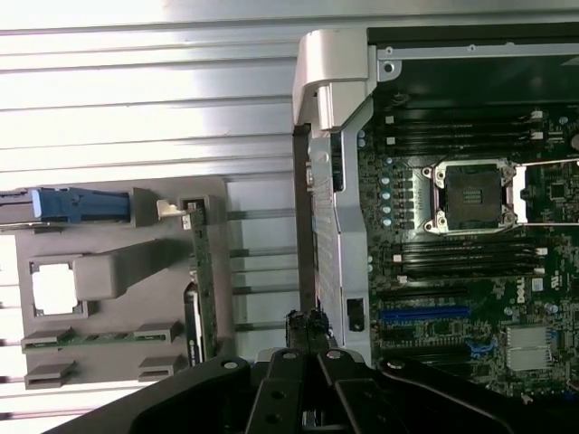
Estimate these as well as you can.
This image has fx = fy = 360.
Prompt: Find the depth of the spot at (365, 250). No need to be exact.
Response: 0.21 m.

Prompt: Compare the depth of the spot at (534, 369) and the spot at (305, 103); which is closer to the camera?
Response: The spot at (305, 103).

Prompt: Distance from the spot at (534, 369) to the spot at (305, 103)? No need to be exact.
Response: 0.36 m.

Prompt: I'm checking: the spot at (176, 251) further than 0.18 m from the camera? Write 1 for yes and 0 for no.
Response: 1

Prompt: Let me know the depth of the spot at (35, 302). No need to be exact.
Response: 0.35 m.

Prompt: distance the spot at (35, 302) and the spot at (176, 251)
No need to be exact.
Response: 0.15 m.

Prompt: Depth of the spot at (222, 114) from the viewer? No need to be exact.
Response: 0.37 m.

